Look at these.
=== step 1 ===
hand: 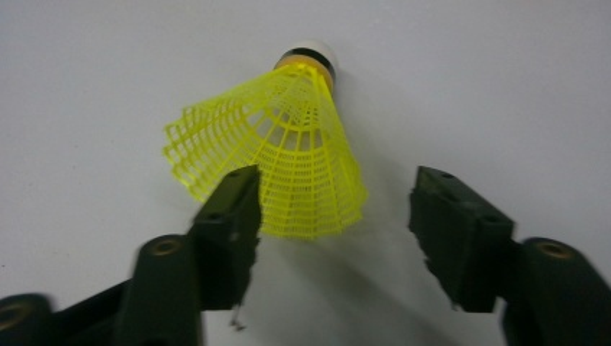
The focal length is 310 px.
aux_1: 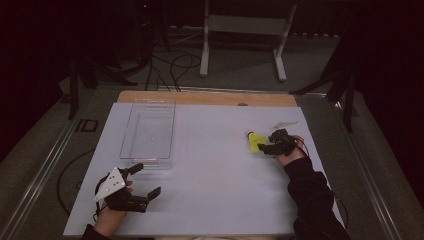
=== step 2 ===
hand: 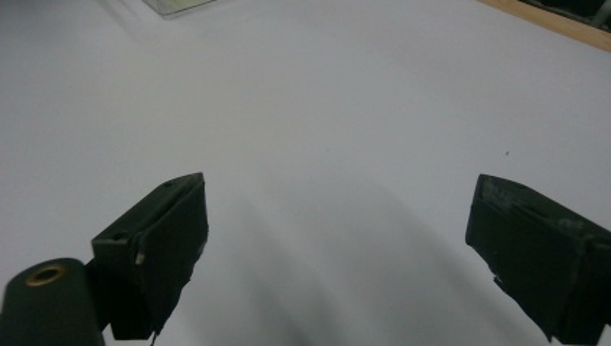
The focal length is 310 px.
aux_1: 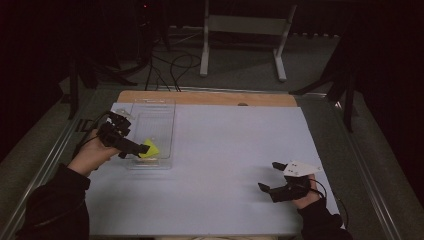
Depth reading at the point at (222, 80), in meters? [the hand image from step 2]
Around 0.256 metres
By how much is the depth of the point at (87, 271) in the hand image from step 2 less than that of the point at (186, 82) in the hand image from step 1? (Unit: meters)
0.091 metres
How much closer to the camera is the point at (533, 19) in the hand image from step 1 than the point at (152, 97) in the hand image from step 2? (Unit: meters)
0.075 metres
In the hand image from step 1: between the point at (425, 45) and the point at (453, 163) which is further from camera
The point at (425, 45)
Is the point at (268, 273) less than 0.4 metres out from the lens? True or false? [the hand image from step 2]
True
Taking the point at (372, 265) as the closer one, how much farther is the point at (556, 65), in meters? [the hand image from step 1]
Around 0.035 metres
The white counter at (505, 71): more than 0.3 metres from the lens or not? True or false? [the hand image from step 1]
False
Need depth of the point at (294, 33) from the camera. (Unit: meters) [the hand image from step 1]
Around 0.164 metres
